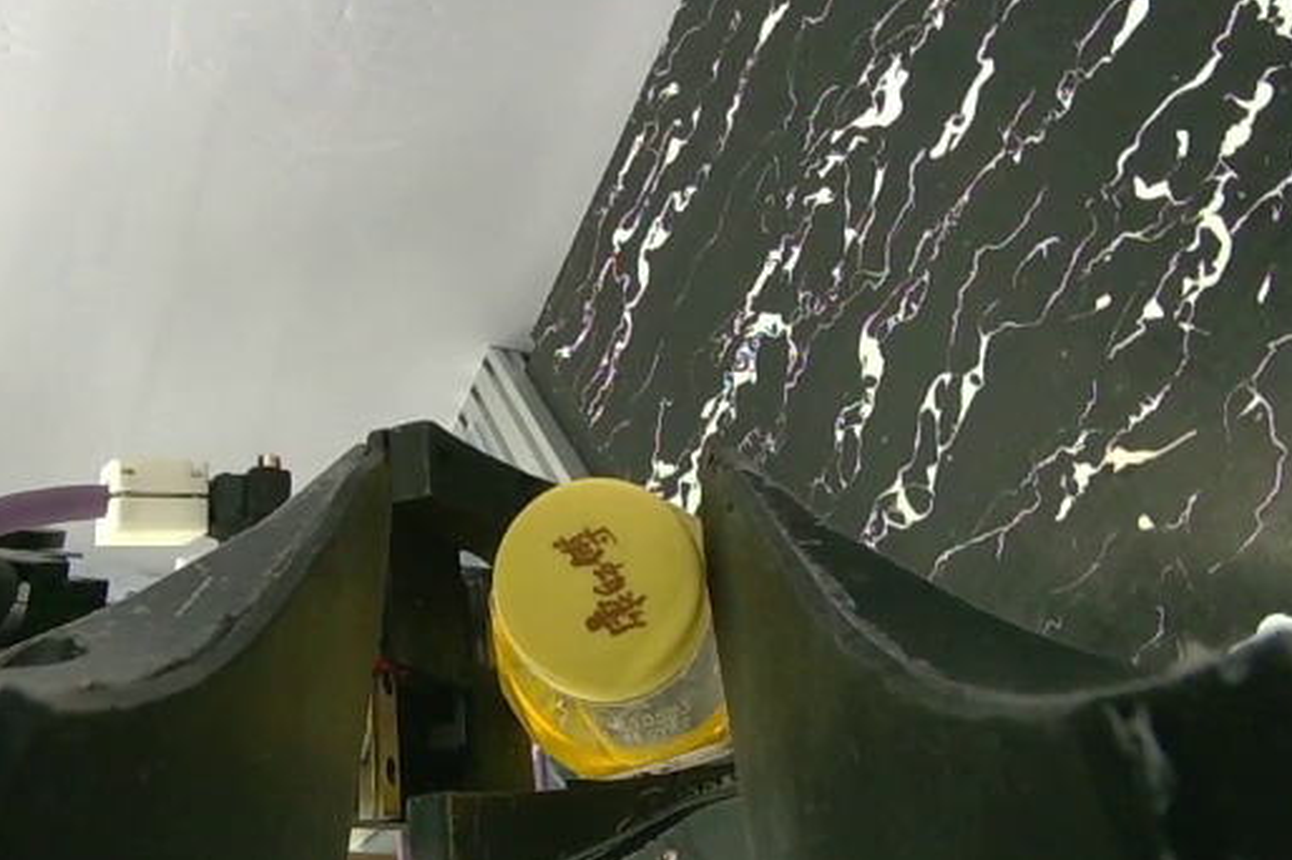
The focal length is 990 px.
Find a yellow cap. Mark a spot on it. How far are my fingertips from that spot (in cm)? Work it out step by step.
Where the fingertips would meet: at (551, 471), depth ≈ 14.9 cm
Yellow cap: at (599, 607), depth ≈ 14.0 cm
Ahead = object depth - fingertip depth = 14.0 - 14.9 = -0.9 cm
Right of the fingertips ≈ 0.7 cm
Down from the fingertips ≈ 1.8 cm
Distance = √(ahead² + right² + down²) = √((-0.9)² + 0.7² + 1.8²) = 2.1 cm
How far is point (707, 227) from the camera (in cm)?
63.9
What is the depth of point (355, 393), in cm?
84.9
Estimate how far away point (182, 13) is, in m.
0.65
